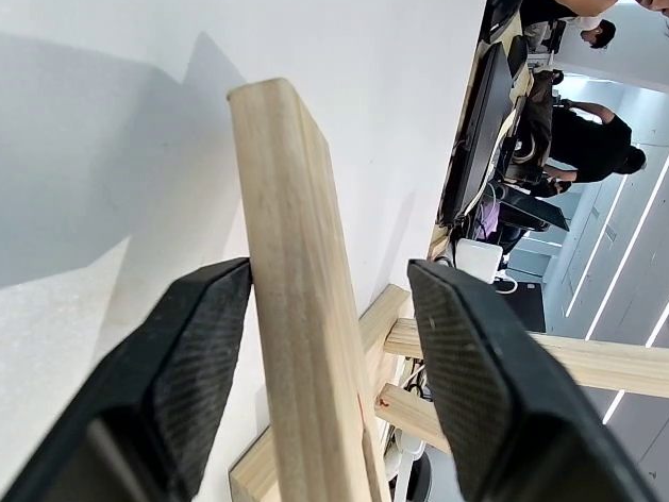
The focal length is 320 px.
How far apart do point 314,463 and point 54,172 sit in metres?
0.101

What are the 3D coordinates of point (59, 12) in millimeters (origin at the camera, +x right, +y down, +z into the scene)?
(-63, -55, 72)

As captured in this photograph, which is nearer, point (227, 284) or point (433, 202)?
point (227, 284)

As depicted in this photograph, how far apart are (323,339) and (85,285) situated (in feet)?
0.231

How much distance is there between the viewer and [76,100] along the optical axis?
80mm

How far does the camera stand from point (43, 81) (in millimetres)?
74

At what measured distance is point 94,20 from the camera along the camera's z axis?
0.258 feet

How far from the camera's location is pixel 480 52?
46.7cm

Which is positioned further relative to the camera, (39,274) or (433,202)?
(433,202)

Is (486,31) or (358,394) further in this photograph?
(486,31)

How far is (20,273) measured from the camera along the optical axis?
7.9 centimetres

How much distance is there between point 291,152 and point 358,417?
8.5cm

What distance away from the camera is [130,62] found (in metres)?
0.088

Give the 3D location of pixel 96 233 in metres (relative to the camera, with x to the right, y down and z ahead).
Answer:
(-0.068, -0.005, 0.092)

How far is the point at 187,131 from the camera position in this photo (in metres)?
0.108

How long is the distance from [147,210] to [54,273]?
0.098ft

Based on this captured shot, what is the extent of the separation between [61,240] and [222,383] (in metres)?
0.057

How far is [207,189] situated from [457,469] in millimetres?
113

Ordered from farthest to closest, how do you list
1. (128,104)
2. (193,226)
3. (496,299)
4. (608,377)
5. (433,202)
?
1. (433,202)
2. (608,377)
3. (193,226)
4. (128,104)
5. (496,299)

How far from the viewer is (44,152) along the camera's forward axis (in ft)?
0.254

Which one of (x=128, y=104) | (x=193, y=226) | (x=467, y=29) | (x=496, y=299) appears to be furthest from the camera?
(x=467, y=29)

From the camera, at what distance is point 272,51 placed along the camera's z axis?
129 mm

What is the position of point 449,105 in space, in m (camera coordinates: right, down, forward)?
(0.127, -0.161, 0.364)
